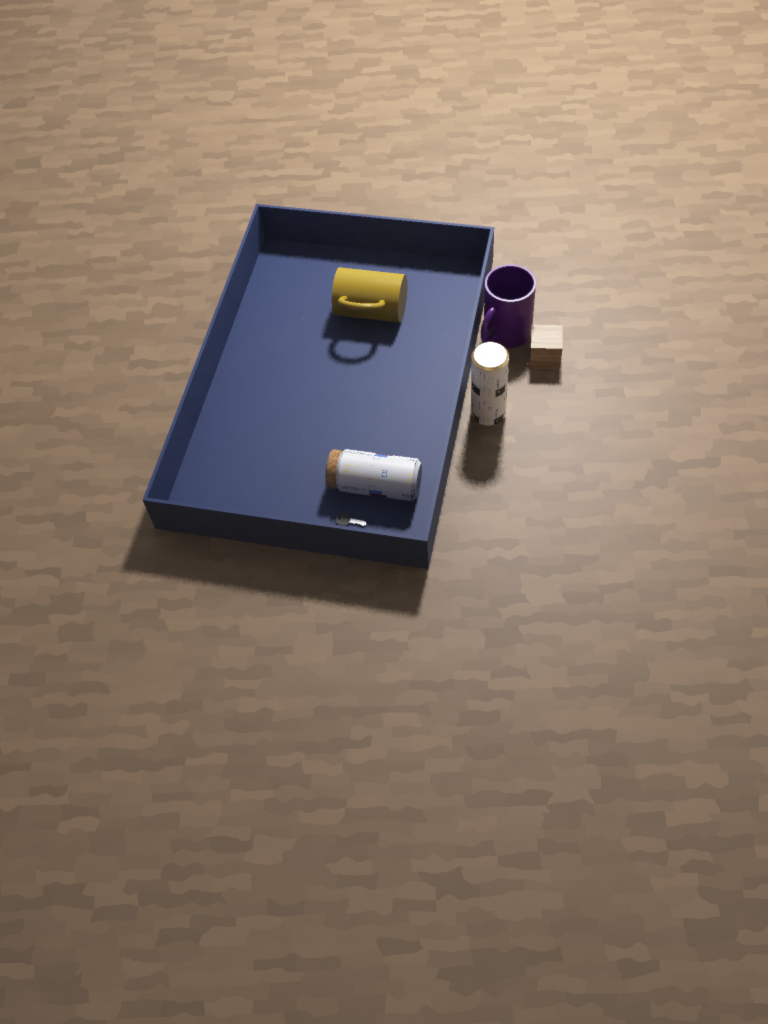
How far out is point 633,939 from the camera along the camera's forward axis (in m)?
1.232

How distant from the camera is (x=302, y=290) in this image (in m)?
1.806

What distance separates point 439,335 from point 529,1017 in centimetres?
99.6

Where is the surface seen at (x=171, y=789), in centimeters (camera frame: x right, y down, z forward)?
(-26.5, 34.6, 135.9)

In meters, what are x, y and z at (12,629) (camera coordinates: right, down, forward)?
(-0.509, 0.161, 1.495)

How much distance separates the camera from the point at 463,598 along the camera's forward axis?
148.0 centimetres

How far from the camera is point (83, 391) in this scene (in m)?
1.719

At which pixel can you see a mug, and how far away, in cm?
(369, 294), 170.2 cm

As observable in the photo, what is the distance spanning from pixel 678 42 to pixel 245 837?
1.691 metres

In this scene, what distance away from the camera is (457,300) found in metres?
1.774

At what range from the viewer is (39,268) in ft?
6.151

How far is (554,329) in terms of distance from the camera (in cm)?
166.9

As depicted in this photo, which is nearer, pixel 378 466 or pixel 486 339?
pixel 378 466

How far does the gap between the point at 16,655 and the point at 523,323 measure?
883 mm

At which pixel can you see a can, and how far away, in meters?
[489, 383], 1.548 meters

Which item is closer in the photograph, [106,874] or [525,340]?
[106,874]

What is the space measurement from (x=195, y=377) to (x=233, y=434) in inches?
4.01

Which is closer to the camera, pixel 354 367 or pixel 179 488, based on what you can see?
pixel 179 488

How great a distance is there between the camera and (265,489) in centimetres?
159.3
